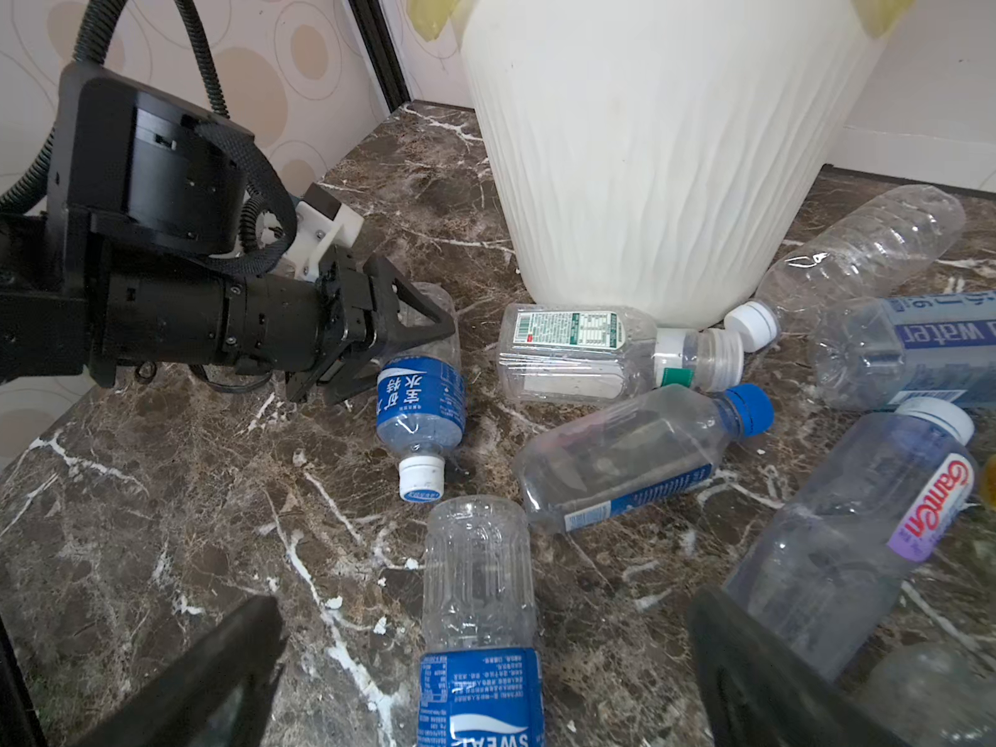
### Depth-wise, which is further back, the white cap at pixel [945, 415] or the blue label at pixel [480, 687]?
the white cap

### Check whether the width of the Pocari Sweat bottle at pixel [420, 386] is under 2.8 cm. Answer yes or no.
no

